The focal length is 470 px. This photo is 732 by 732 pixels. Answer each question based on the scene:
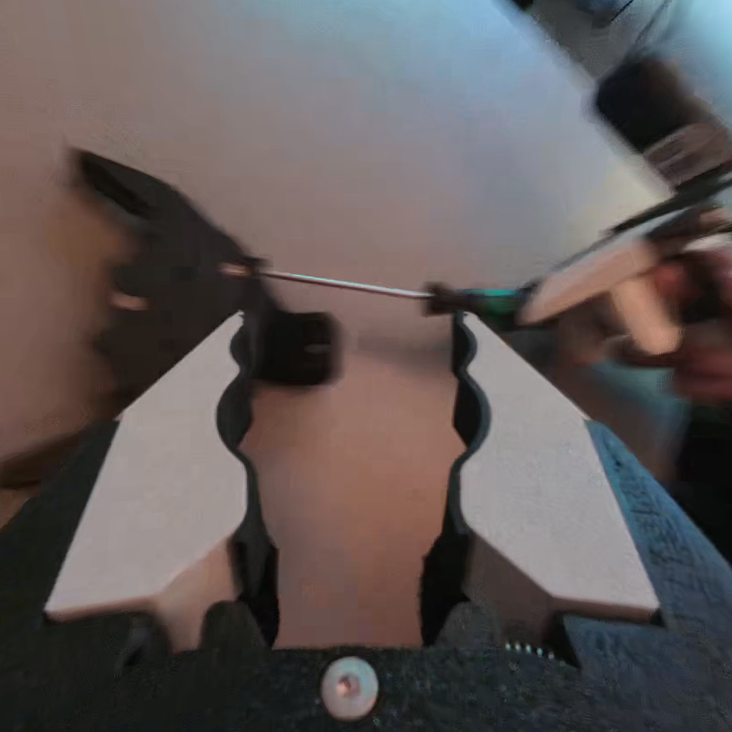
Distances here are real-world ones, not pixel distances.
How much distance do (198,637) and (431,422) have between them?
0.621ft

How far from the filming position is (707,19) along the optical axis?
255.7 centimetres

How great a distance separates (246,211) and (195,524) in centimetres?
20.1

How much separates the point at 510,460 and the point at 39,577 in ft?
0.239

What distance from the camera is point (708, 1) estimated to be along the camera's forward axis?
264.6cm

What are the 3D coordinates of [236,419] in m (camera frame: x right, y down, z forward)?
(-0.028, 0.011, 0.100)

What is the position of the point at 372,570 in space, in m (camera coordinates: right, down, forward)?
(0.002, 0.091, 0.212)

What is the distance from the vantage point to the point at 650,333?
0.233m

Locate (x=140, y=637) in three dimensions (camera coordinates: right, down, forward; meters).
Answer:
(-0.028, 0.033, 0.058)

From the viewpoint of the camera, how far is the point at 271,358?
0.692ft

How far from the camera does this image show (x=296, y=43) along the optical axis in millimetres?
290

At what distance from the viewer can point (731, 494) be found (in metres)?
0.317

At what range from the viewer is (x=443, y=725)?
0.048 metres

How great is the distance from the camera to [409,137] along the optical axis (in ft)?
1.009

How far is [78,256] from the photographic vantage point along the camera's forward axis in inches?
7.86
